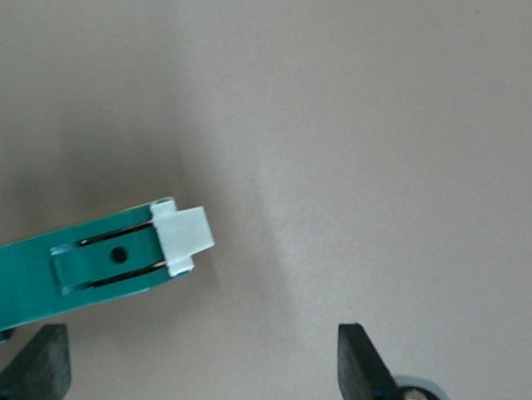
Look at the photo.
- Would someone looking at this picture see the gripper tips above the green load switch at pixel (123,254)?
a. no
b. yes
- a
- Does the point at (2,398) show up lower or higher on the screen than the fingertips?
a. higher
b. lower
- b
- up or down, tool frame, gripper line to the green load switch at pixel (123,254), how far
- 0.9 cm up
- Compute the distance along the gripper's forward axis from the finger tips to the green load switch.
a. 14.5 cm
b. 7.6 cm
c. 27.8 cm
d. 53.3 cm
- b
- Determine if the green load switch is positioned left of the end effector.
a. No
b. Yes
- b
